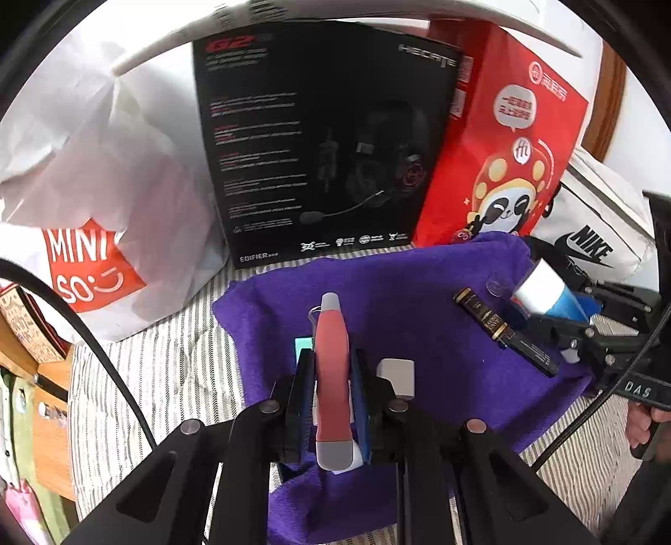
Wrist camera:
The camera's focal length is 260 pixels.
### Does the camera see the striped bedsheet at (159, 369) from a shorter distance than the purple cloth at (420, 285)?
Yes.

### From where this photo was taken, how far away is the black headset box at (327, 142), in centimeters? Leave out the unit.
18.0

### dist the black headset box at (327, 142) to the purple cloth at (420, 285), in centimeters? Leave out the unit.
16.5

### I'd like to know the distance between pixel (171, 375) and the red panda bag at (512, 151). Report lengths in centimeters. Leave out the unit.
40.7

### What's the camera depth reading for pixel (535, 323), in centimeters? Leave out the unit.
13.2

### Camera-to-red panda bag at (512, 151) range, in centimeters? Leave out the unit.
19.4

